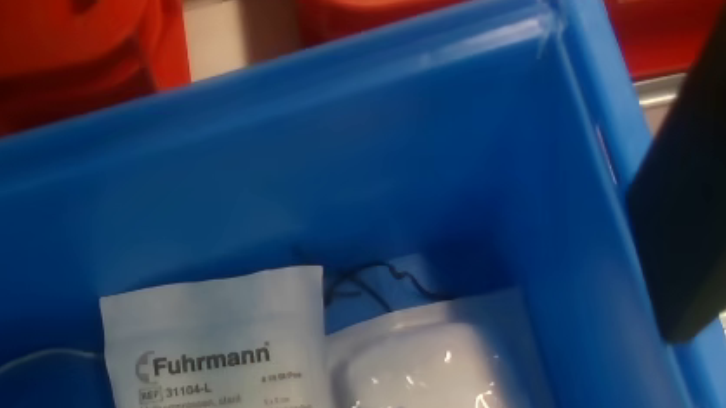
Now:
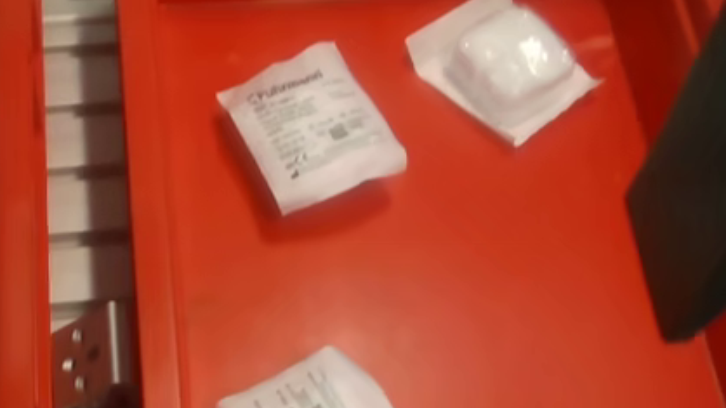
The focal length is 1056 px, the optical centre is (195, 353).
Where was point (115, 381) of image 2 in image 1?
out of view
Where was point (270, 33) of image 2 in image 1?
out of view
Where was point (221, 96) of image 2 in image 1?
out of view
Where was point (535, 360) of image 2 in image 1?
out of view
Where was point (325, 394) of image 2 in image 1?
out of view
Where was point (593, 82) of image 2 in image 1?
out of view
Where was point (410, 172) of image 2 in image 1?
out of view
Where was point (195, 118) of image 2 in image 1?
out of view
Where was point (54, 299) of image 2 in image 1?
out of view
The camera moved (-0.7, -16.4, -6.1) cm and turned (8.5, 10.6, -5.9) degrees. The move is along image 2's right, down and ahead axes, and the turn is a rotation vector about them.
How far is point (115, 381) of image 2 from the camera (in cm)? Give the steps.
Match in image 1: out of view, so can't triangulate
Depth ≈ 46.1 cm
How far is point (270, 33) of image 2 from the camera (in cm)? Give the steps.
Match in image 1: out of view, so can't triangulate
Depth ≈ 58.9 cm
